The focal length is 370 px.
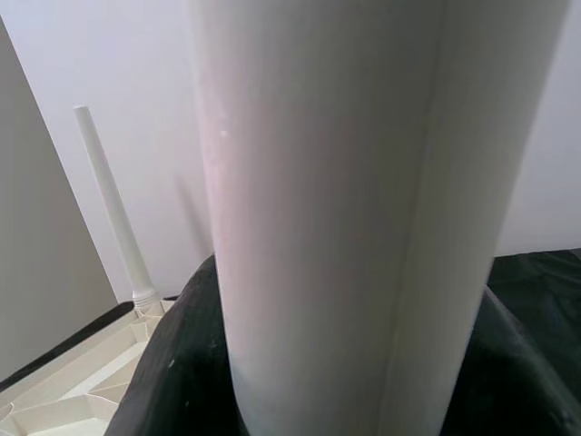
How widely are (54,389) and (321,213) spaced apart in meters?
0.544

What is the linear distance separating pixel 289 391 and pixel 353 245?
2.5cm

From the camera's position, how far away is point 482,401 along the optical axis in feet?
0.197

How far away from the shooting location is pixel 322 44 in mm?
45

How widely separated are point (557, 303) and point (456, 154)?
1.634 ft

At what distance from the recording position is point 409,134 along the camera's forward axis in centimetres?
4.8

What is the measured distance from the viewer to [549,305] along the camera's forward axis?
0.434 m

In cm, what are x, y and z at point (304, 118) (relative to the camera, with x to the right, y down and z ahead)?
(0.2, -1.3, 4.9)

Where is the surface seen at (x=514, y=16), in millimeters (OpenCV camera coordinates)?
(27, -24, 44)

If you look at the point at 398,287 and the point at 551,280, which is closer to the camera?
the point at 398,287

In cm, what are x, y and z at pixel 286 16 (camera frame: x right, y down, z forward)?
(0.0, -2.4, 4.5)

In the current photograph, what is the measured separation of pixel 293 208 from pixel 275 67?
0.019 meters

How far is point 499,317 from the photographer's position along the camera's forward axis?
65 mm

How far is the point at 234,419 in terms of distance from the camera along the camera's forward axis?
6.1cm

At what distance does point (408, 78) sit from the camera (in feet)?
0.150

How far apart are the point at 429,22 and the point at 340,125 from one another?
15 millimetres

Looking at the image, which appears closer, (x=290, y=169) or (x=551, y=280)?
(x=290, y=169)

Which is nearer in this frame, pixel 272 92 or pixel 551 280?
pixel 272 92

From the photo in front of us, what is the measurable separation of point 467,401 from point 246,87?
0.201 feet

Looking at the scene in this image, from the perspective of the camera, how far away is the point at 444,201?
0.173 feet

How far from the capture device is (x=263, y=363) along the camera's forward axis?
5.6 centimetres
